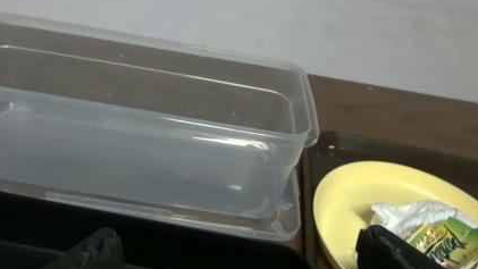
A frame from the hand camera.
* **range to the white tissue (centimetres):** 32.8
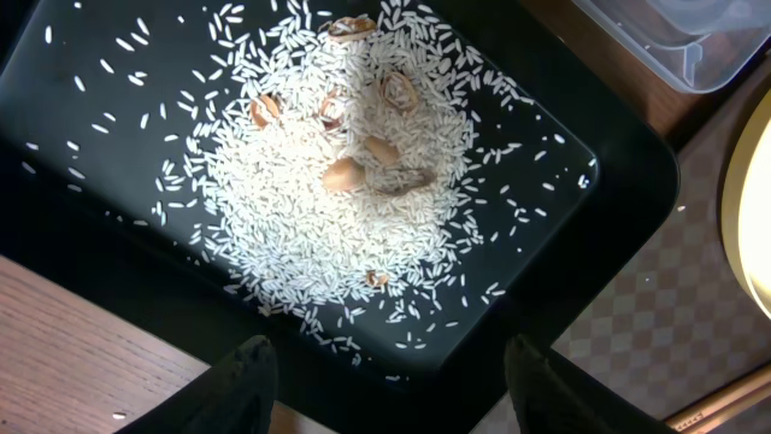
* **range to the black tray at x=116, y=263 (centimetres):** 17.1
